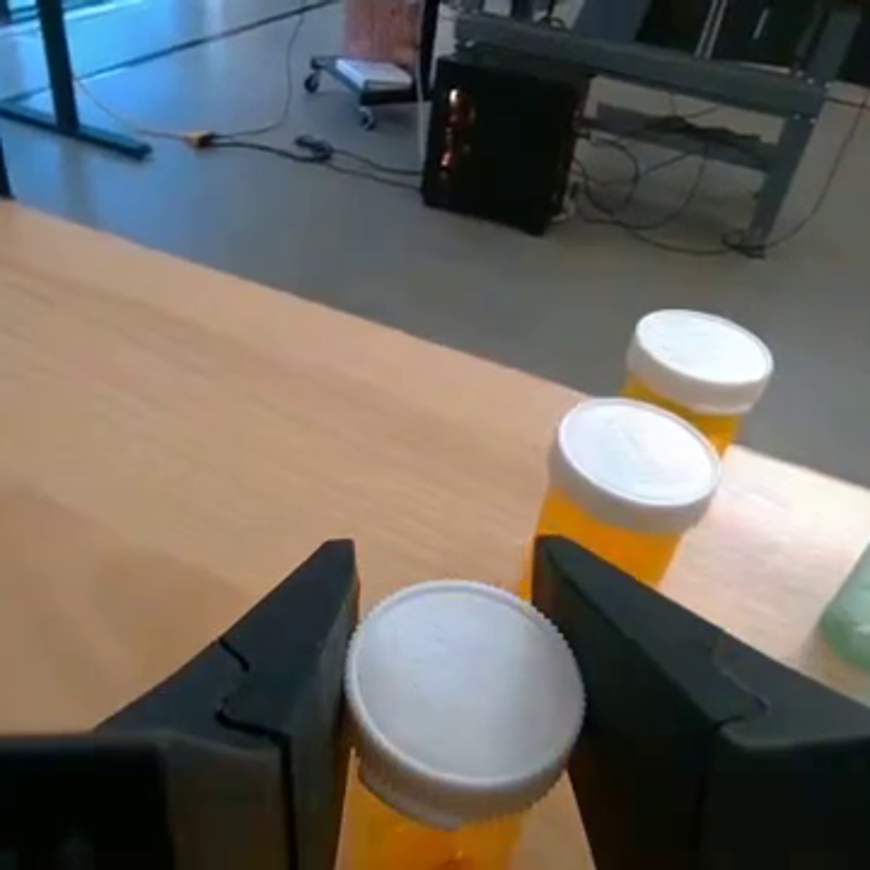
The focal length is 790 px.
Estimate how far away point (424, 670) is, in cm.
8.3
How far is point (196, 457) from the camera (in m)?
0.203
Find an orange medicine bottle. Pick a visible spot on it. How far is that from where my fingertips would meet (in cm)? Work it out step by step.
Where the fingertips would meet: at (456, 569), depth ≈ 10.9 cm
Orange medicine bottle: at (453, 723), depth ≈ 7.9 cm
Ahead = object depth − fingertip depth = 7.9 − 10.9 = -3.0 cm
Right of the fingertips ≈ -0.3 cm
Down from the fingertips ≈ 1.1 cm
Distance = √(ahead² + right² + down²) = √((-3.0)² + (-0.3)² + 1.1²) = 3.2 cm
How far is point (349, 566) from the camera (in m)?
0.094
